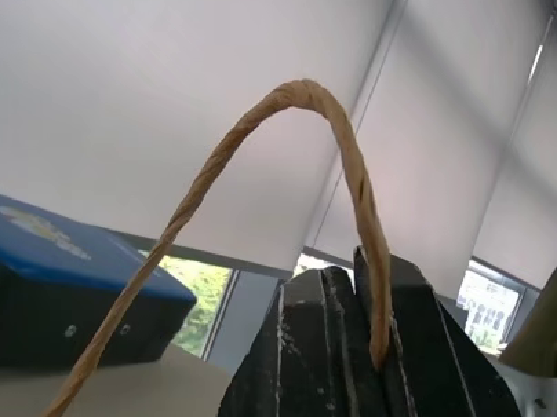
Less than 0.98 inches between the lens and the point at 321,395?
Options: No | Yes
No

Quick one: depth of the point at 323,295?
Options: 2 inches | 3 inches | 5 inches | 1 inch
3 inches

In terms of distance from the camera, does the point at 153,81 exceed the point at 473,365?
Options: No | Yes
Yes

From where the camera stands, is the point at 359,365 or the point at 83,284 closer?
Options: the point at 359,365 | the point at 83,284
the point at 359,365

